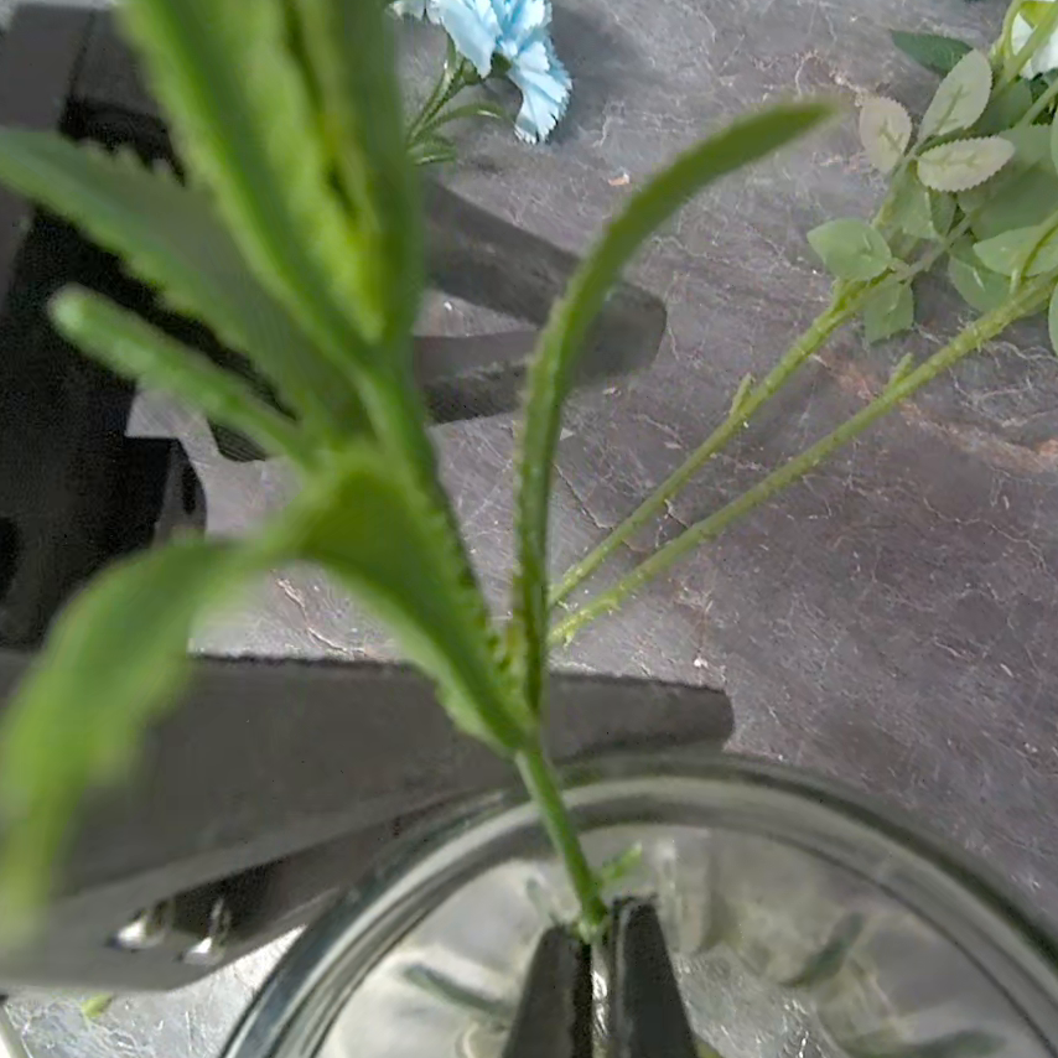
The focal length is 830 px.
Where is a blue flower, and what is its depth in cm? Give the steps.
Position in the image: (491, 9)
Edges: (471, 65), (550, 7)
Span in pixels = √((550 - 471)² + (65 - 7)²) = 98 px
True span ≈ 3.8 cm
Depth = focal length · true span / span in pixels = 830 · 3.8 / 98 = 32.2 cm
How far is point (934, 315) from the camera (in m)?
0.327
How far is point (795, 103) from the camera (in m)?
0.357
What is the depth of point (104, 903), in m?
0.069
